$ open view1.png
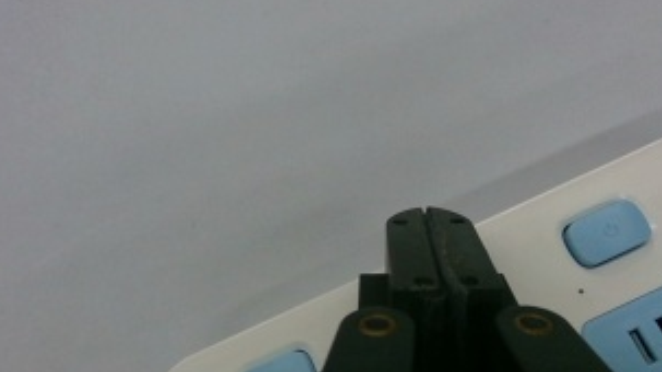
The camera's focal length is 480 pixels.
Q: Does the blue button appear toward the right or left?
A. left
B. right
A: B
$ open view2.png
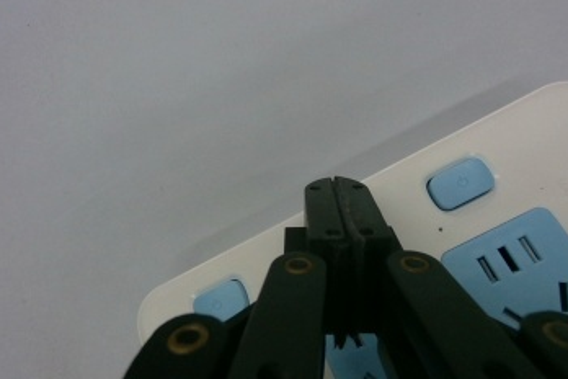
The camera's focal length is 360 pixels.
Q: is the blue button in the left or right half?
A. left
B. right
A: B
